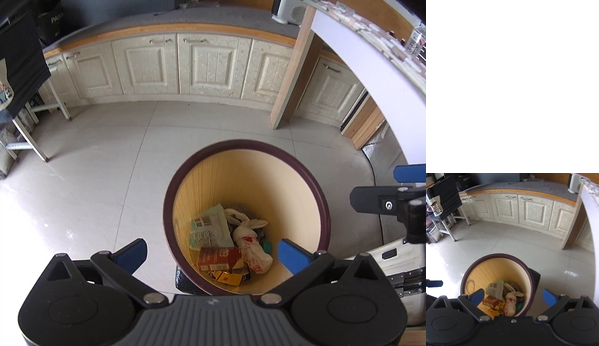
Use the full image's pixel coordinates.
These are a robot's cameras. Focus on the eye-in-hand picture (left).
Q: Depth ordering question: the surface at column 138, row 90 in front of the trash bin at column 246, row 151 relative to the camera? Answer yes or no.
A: No
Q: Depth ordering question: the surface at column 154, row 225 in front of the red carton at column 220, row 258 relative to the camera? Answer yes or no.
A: No
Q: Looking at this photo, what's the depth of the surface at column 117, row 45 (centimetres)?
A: The camera is 71.8 centimetres from the surface at column 117, row 45.
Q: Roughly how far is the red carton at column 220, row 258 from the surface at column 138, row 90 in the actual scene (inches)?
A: That's roughly 43.1 inches.
